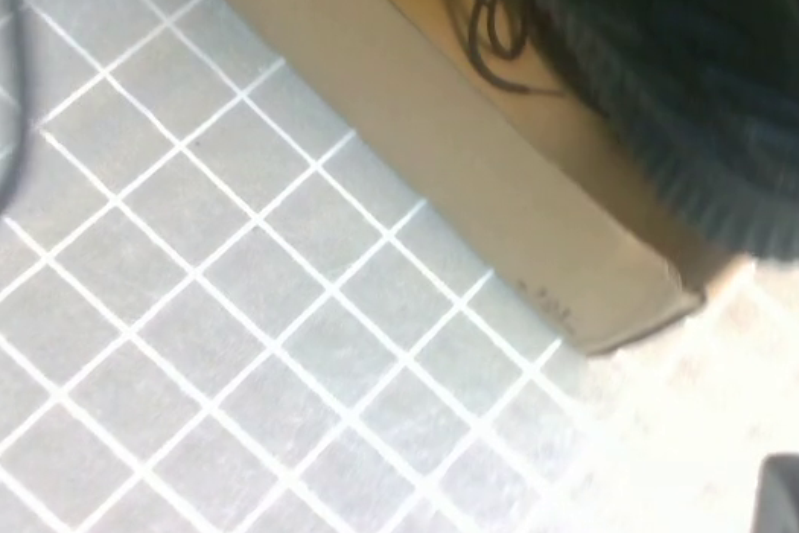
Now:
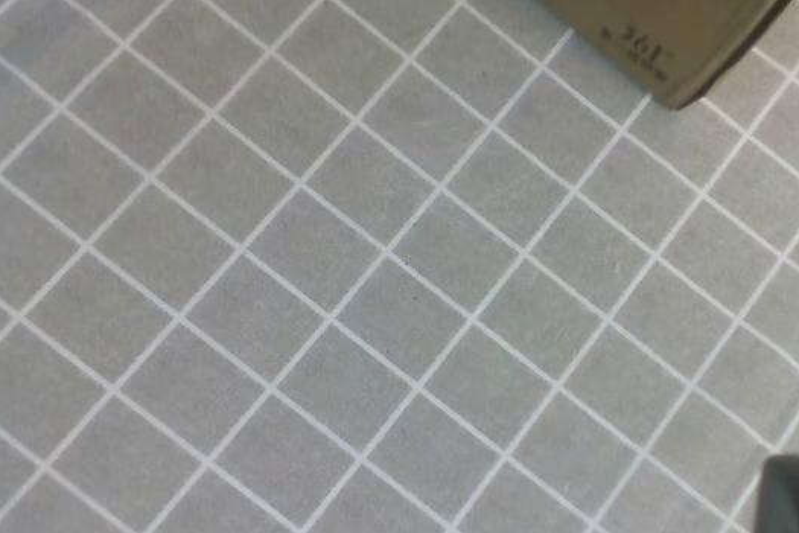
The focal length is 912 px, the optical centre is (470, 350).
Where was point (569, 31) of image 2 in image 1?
[490, 272]
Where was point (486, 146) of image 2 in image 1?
[398, 380]
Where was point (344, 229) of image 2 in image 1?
[250, 457]
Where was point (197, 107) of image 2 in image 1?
[117, 327]
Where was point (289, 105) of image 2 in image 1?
[209, 330]
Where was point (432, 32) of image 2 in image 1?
[358, 265]
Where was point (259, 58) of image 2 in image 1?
[185, 281]
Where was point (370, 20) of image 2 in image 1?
[298, 249]
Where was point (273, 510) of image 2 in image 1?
out of view
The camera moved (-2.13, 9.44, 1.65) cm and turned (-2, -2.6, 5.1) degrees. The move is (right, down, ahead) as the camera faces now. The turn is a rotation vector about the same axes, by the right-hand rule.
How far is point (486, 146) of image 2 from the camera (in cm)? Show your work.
Same point in image 1: (398, 380)
Lens distortion: small
Corrected for the turn = (398, 380) rotated by (2, 2.6, -5.1) degrees = (441, 353)
Shift in y = 353 - 146 = 207 px
Pixels from centre = 353 - 350 = 3 px
Depth = (focal length * move down - pixels from centre * move ahead) / shift = (912 * 9.44 - 3 * 1.65) / 207 = (8609.28 - 4.95) / 207 = 8604.33 / 207 = 41.6 cm
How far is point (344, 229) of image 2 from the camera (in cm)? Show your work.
Same point in image 1: (250, 457)
Lens distortion: small
Corrected for the turn = (250, 457) rotated by (2, 2.6, -5.1) degrees = (303, 441)
Shift in y = 441 - 229 = 212 px
Pixels from centre = 441 - 350 = 91 px
Depth = (focal length * move down - pixels from centre * move ahead) / shift = (912 * 9.44 - 91 * 1.65) / 212 = (8609.28 - 150.15) / 212 = 8459.13 / 212 = 39.9 cm
